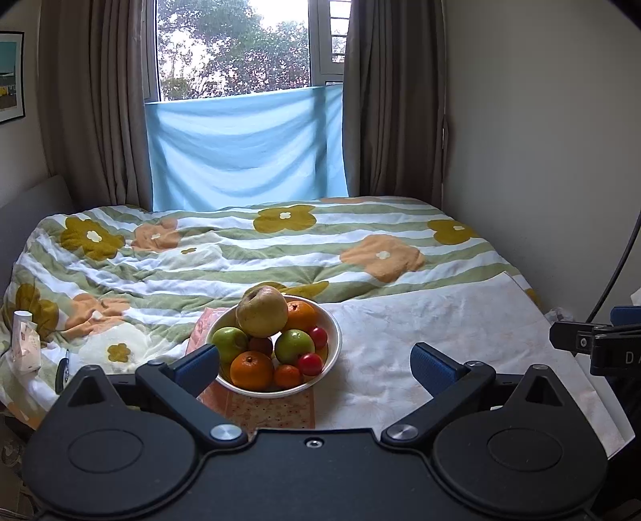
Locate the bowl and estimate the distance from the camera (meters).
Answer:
(334, 340), 0.422 meters

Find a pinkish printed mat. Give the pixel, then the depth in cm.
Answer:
[273,411], 35.5 cm

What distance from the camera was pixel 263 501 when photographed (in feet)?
0.137

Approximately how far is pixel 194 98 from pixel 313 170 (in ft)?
2.674

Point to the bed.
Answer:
(240, 256)

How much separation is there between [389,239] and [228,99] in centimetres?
113.5

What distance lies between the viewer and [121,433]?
0.052 metres

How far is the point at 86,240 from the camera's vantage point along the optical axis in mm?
964

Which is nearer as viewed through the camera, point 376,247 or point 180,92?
point 376,247

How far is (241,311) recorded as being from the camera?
1.269ft

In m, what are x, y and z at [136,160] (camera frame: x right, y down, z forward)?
(-0.967, -0.642, 1.331)

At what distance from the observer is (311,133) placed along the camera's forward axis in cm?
153.5

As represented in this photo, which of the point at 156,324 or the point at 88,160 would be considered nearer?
the point at 156,324

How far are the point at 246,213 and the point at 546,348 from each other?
1232 mm

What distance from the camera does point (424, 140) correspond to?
1.451m

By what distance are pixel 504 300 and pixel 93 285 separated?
124.3cm

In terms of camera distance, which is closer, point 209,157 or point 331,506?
point 331,506

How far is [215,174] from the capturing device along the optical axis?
5.102ft

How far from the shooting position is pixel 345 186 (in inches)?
68.49

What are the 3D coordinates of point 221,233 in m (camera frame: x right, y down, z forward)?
(-0.374, -0.180, 1.157)
